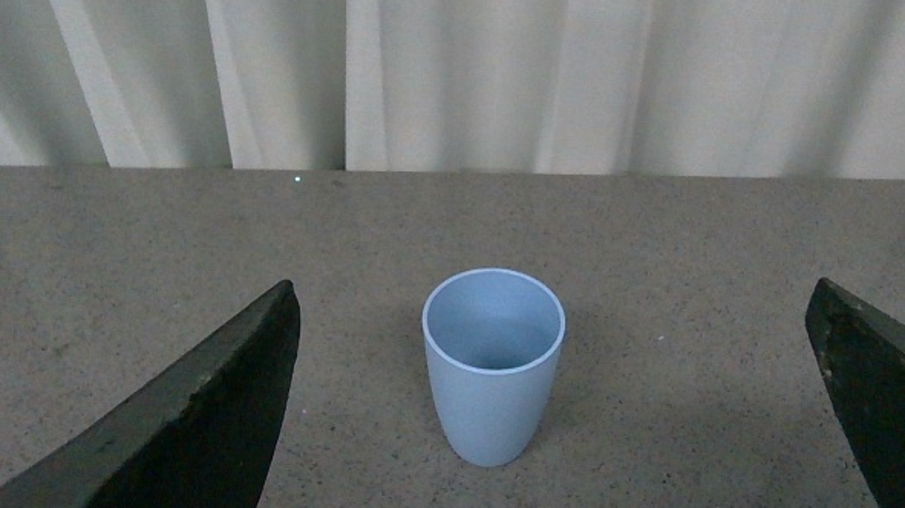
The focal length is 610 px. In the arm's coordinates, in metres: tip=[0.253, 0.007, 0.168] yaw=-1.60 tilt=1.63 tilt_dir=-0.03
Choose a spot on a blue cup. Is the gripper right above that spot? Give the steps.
Blue cup: at (492, 319)
Where the gripper would land: below the picture
Offset right in the picture ≈ -0.002 m
Offset up in the picture ≈ 0.226 m
Picture right, in the arm's axes = (cos(yaw), sin(yaw)) = (cos(-1.60), sin(-1.60)) = (-0.029, -1.000)
Picture up, in the arm's axes = (-sin(yaw), cos(yaw)) = (1.000, -0.029)
Move = offset right × picture right + offset up × picture up = -0.002 × (-0.029, -1.000) + 0.226 × (1.000, -0.029) = (0.226, -0.005) m
New position = tip + move = (0.253, 0.007) + (0.226, -0.005) = (0.479, 0.002) m
Distance to move = √(0.226² + (-0.005)²) = 0.226 m
Lined up (within 0.02 m)? 0.226 ≥ 0.02, so no
